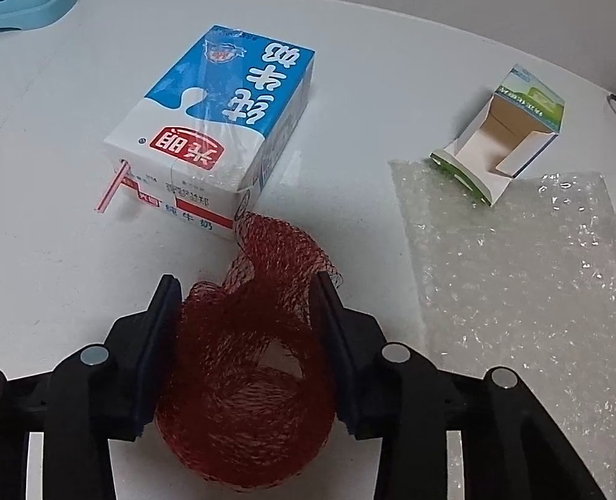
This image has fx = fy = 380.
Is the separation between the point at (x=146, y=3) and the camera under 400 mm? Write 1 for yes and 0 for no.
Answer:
1
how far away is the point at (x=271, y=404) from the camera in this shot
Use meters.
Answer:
0.105
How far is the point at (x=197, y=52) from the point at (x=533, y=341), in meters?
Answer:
0.237
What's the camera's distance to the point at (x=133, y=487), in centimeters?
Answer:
11.4
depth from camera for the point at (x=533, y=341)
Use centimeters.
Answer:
17.1
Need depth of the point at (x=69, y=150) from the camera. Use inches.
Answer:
7.0
